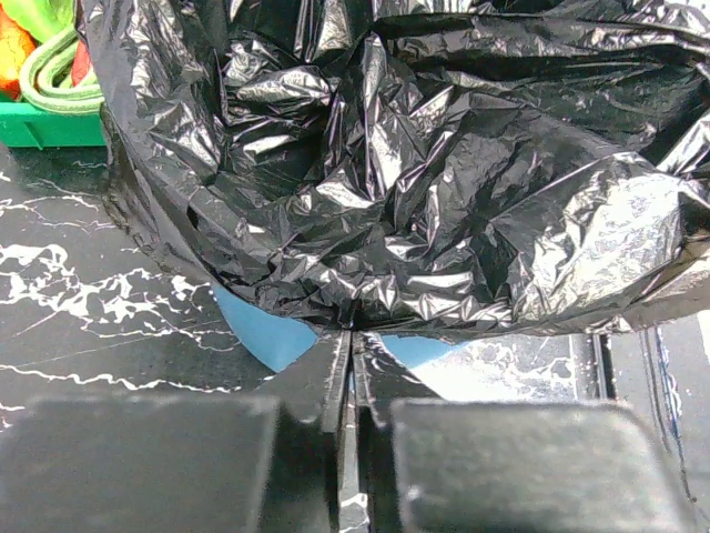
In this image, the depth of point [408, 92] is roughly 0.197 m.
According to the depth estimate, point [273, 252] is 0.120 m from the camera.
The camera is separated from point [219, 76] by 0.168 m.
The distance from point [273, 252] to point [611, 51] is 0.178 m.
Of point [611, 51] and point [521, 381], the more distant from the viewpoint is point [521, 381].
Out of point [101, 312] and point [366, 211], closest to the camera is point [366, 211].
